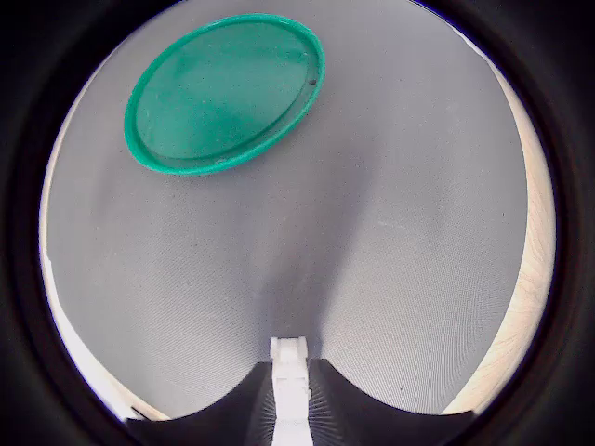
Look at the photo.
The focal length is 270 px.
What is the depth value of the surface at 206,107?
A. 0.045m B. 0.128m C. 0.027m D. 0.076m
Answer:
D
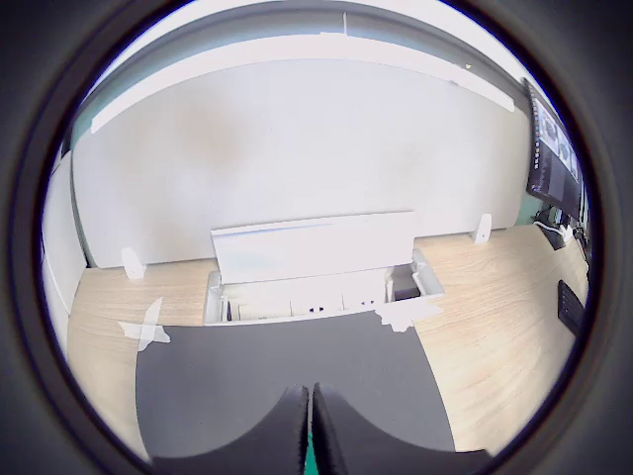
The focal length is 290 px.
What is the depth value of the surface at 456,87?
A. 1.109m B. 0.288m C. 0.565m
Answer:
B
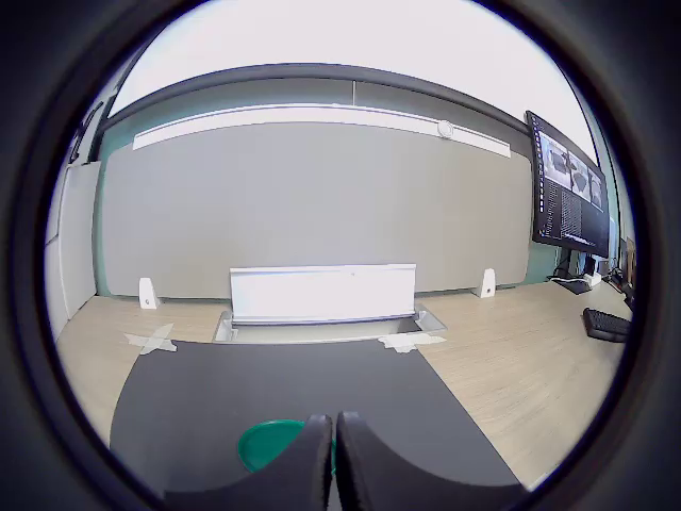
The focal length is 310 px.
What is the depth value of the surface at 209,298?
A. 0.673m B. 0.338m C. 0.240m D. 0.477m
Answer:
D
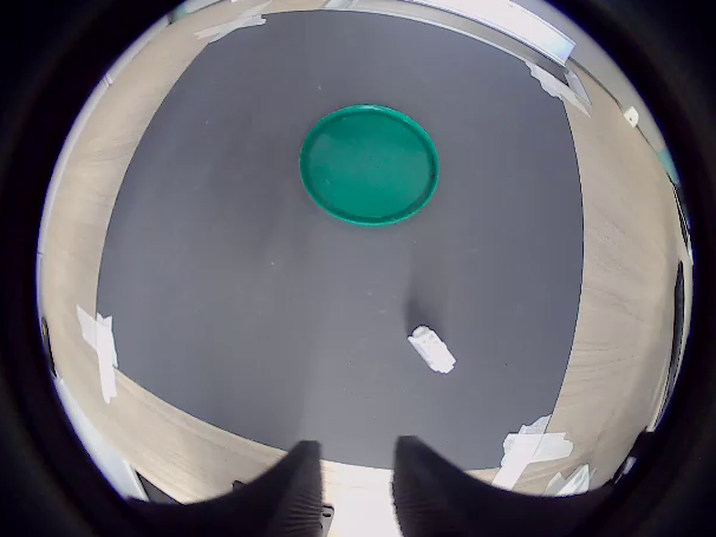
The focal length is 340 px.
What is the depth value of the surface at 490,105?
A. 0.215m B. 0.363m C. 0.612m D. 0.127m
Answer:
A
